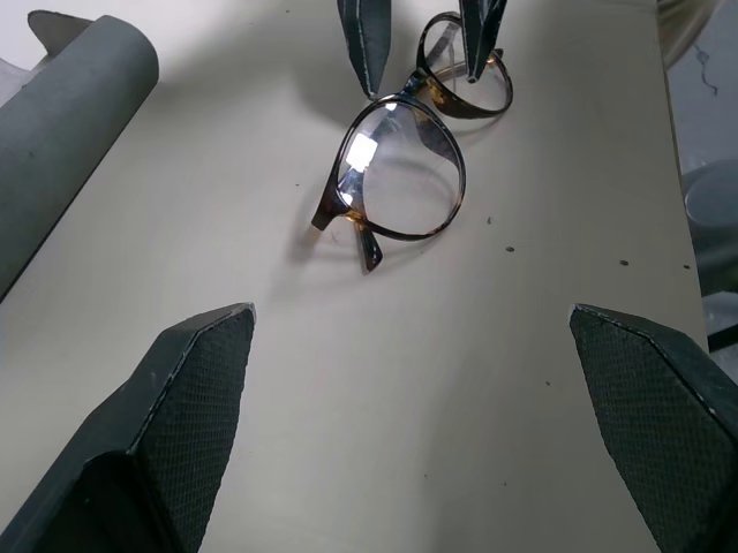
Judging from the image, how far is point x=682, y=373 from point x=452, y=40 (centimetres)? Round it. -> 19 centimetres
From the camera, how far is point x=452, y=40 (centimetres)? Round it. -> 22 centimetres
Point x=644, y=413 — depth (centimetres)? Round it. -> 8 centimetres
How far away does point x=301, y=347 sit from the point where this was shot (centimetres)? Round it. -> 14 centimetres
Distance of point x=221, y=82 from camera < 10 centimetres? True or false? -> false
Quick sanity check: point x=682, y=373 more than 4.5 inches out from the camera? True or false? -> false
